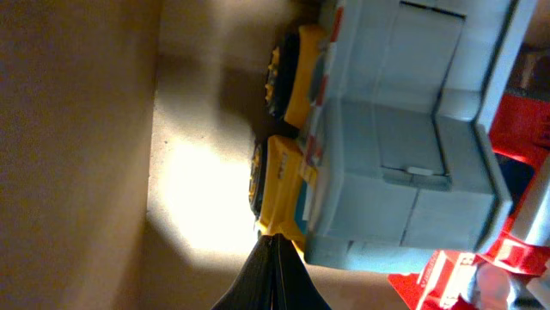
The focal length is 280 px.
depth at the spot at pixel column 302, row 213: 0.10 m
3D dist the spot at pixel column 408, row 138 to the spot at pixel column 231, row 233: 0.10 m
range to the spot at pixel column 182, row 170: 0.13 m
the spot at pixel column 154, row 78 depth estimate: 0.12 m
